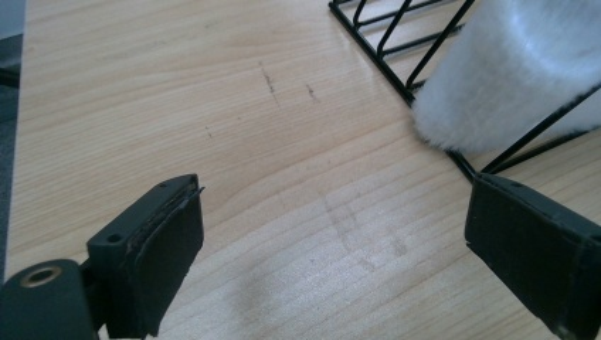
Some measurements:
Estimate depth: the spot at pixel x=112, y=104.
0.190 m
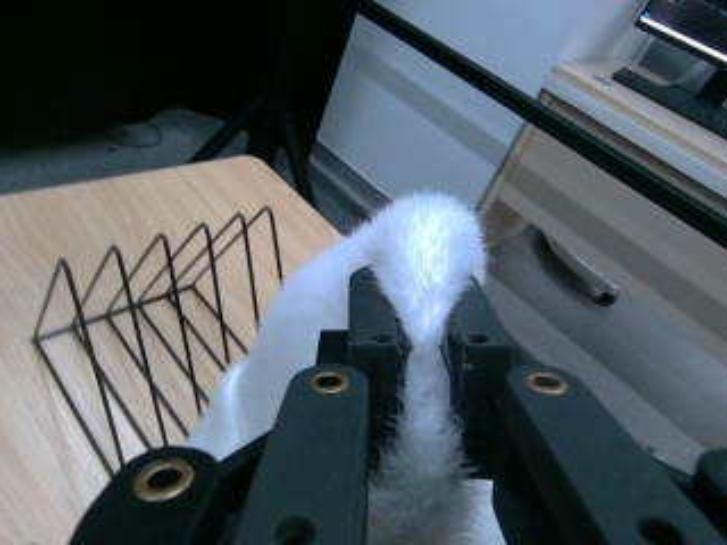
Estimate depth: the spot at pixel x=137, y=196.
0.625 m
